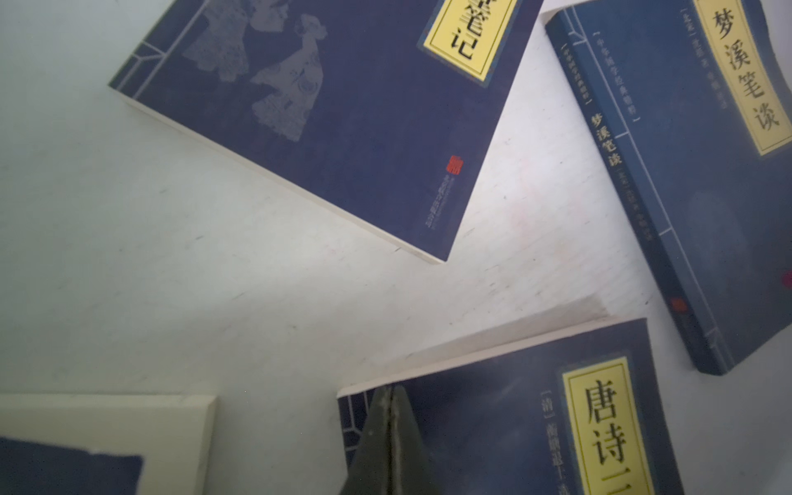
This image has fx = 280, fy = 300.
**how should u move the fingers to reach the book @ (493, 428) (side, height, depth)
Report lengths in centimeters. A rough figure will do.**
4 centimetres to the right, 2 centimetres down, 0 centimetres forward

